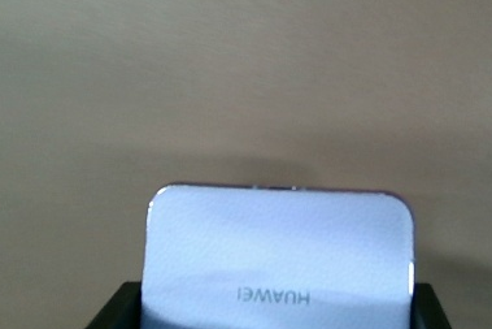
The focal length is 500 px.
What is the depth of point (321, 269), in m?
0.139
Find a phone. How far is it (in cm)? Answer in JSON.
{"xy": [278, 289], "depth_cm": 13.9}
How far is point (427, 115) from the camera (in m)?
0.194
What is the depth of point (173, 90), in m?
0.198
